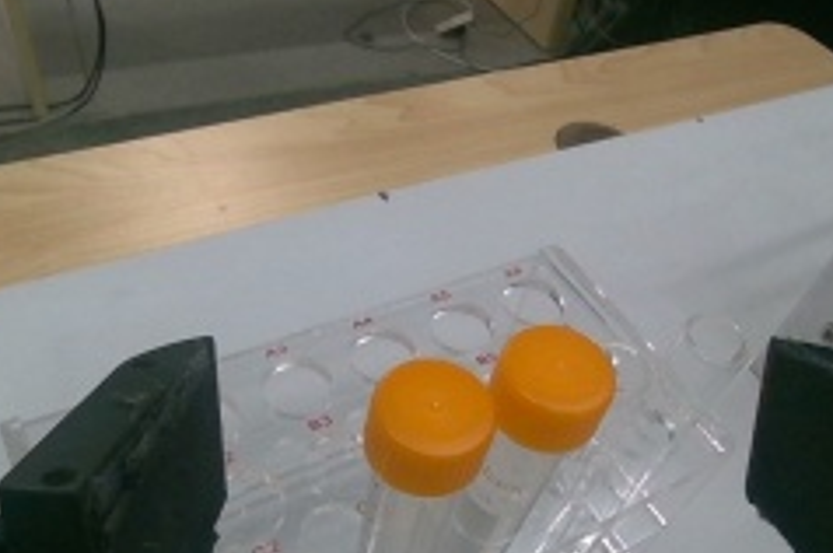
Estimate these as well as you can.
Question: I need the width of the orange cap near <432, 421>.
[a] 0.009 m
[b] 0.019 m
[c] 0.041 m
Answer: [b]

